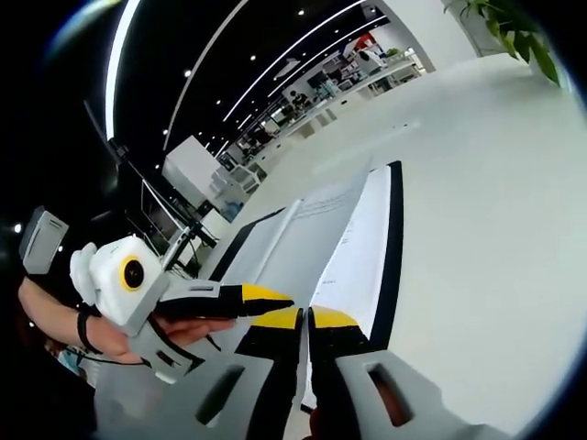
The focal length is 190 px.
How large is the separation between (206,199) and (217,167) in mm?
928

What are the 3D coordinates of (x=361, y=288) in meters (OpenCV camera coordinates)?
(0.050, 0.053, 0.150)

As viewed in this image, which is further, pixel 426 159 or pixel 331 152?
pixel 331 152

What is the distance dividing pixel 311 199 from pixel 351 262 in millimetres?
191

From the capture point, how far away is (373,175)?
269 mm

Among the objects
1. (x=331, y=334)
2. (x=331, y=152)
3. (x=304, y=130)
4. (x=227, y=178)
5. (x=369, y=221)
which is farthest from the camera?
(x=227, y=178)

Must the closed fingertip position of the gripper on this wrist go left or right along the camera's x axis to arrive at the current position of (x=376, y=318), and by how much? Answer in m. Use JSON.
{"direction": "right", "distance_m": 0.053}

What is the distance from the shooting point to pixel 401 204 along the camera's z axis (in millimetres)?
195

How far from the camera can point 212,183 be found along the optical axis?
4.236 m

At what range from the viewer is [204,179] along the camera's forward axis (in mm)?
4153

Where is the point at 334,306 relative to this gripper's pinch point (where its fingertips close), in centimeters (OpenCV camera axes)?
(2.5, 0.9, 2.9)

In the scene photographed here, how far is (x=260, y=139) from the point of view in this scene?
4921 mm

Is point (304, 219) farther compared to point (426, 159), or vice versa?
point (304, 219)

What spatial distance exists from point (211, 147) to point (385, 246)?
6277 millimetres

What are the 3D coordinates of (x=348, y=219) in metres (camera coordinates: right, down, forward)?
(0.059, -0.006, 0.234)

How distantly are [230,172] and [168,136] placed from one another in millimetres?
1928

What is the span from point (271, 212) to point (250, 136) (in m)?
5.231

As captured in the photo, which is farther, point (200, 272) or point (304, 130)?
point (304, 130)

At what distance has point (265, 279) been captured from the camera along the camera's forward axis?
264 millimetres

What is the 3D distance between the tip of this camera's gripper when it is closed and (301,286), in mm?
78

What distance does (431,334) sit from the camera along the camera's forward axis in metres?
0.091

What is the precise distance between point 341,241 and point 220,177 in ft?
12.856

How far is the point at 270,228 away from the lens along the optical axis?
1.319 ft

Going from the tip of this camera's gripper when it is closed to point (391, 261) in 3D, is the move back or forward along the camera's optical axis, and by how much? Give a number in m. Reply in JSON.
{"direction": "forward", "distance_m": 0.030}

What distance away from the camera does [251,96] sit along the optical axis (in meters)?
4.856

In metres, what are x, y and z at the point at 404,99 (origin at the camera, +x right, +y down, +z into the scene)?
(0.325, -0.392, 0.450)

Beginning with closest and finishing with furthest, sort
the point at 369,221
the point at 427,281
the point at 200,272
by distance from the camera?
1. the point at 427,281
2. the point at 369,221
3. the point at 200,272
